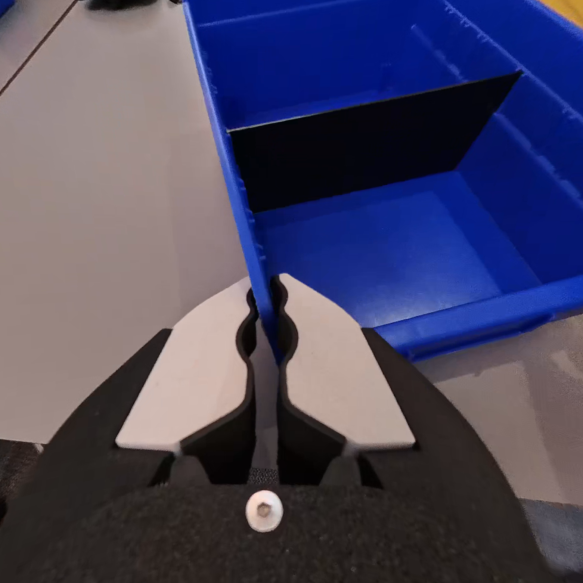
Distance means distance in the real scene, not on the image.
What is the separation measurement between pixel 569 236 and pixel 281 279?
19.4cm

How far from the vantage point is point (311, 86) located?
0.305 m

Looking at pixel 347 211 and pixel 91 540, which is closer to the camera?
pixel 91 540

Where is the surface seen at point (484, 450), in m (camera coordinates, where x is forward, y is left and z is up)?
(0.064, -0.039, -0.033)

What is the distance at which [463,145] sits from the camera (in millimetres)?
248

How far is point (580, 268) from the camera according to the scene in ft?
0.645

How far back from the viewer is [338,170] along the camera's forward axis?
0.233m

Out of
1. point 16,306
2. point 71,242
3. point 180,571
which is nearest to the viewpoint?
point 180,571

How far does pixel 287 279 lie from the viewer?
0.395ft

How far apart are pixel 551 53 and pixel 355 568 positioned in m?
0.276

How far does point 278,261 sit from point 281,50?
0.194m

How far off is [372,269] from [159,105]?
0.974 ft

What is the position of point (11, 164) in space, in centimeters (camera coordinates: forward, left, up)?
(28.6, 28.2, 12.8)

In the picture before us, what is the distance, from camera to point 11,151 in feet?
0.970

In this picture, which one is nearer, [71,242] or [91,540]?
[91,540]

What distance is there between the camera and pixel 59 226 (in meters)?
0.248

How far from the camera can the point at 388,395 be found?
74mm

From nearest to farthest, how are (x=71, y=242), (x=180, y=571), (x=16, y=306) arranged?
1. (x=180, y=571)
2. (x=16, y=306)
3. (x=71, y=242)

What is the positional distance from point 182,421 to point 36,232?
10.95 inches

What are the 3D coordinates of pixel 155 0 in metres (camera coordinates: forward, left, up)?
(0.453, 0.205, 0.435)

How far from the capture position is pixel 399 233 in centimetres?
24.2

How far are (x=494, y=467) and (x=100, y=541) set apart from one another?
7.1cm

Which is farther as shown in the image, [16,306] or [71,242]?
[71,242]
